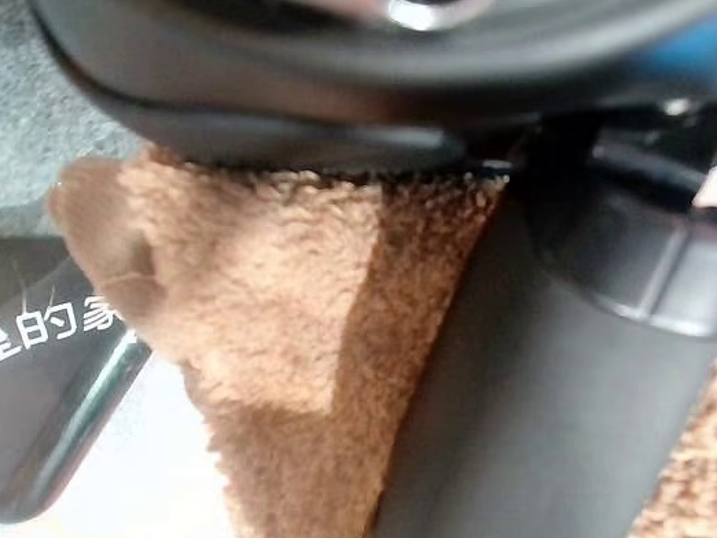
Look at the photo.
closer one? pixel (519, 89) / pixel (198, 148)
Answer:
Pixel (519, 89)
Out of pixel (418, 353) and pixel (436, 0), which one is the farther away?
Answer:
Pixel (418, 353)
Which one is less deep in the scene, pixel (431, 199) or pixel (502, 415)?
Answer:
Pixel (502, 415)
How far from the camera would you say pixel (646, 298) is?
Answer:
~4.8 cm
